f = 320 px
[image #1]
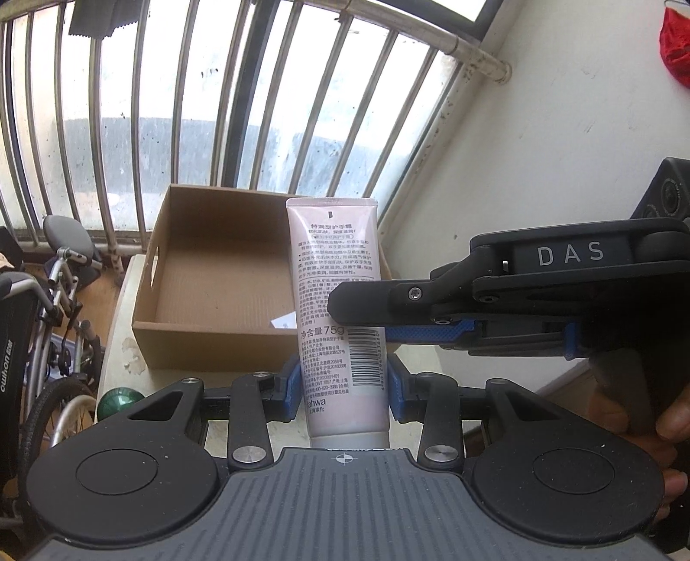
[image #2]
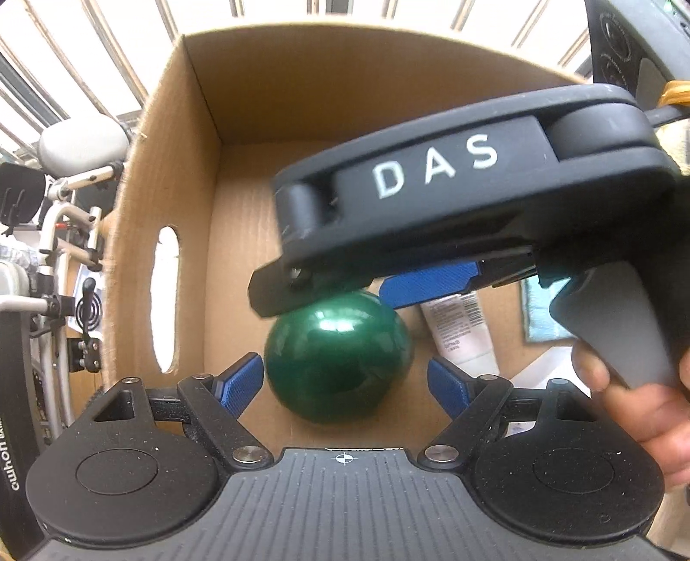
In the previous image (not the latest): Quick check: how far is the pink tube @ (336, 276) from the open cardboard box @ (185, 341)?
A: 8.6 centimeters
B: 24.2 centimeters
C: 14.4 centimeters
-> B
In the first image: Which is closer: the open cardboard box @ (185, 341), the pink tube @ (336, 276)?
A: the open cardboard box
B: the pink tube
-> B
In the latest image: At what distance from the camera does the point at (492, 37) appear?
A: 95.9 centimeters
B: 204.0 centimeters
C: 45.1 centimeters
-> C
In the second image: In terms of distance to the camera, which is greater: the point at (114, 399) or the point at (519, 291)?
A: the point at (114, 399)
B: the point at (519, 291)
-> B
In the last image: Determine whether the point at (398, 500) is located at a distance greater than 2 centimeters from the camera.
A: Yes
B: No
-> A
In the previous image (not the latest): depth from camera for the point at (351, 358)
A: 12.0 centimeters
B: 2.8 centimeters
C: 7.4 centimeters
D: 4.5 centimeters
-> A
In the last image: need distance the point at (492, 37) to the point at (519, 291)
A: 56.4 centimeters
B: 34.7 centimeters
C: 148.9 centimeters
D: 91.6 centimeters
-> A
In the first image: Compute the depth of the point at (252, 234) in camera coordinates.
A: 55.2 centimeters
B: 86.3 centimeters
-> A
